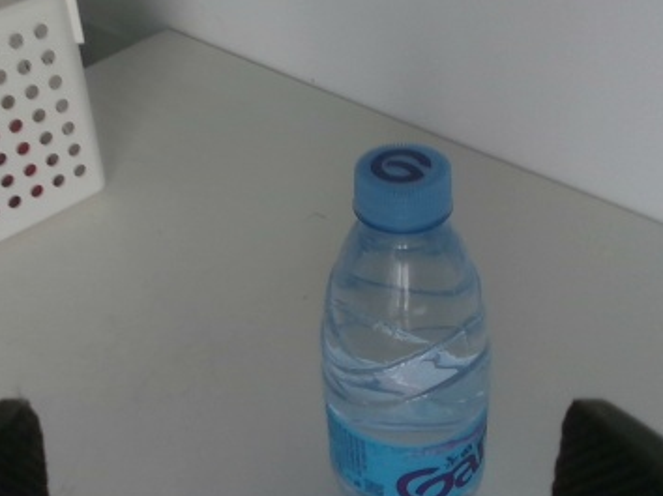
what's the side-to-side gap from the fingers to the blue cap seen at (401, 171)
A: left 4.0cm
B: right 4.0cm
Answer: B
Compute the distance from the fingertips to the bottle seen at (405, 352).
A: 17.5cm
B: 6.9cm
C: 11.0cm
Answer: A
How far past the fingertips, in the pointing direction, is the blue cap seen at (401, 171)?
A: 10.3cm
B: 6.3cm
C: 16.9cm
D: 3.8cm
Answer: C
